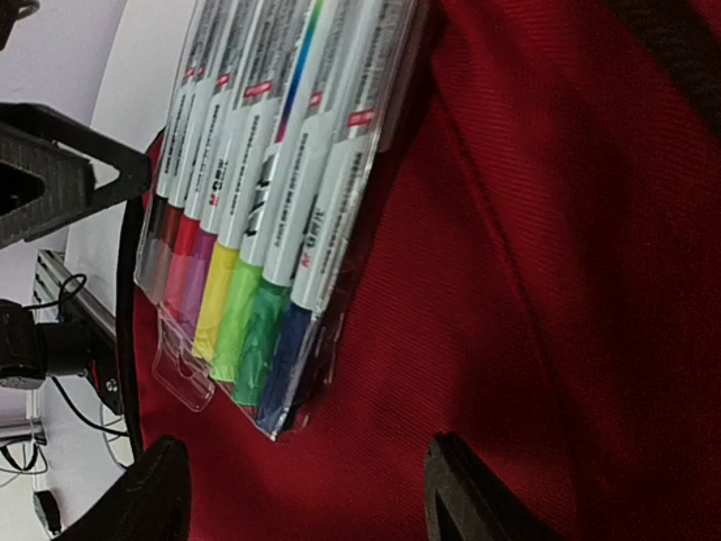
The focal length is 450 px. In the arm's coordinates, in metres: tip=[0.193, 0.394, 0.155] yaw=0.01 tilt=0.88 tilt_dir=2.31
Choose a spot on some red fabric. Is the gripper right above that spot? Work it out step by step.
Red fabric: at (546, 309)
Going straight down, the gripper lands at: (380, 426)
Gap right in the picture ≈ 0.044 m
Gap up in the picture ≈ 0.033 m
Picture right, in the arm's axes = (cos(yaw), sin(yaw)) = (cos(0.01), sin(0.01)) = (1.000, 0.010)
Picture up, in the arm's axes = (-sin(yaw), cos(yaw)) = (-0.010, 1.000)
Move = gap right × picture right + gap up × picture up = 0.044 × (1.000, 0.010) + 0.033 × (-0.010, 1.000) = (0.044, 0.033) m
Goal = tip + move = (0.193, 0.394) + (0.044, 0.033) = (0.237, 0.427) m
Length of the move = √(0.044² + 0.033²) = 0.055 m
Lined up (within 0.02 m)? 0.055 ≥ 0.02, so no
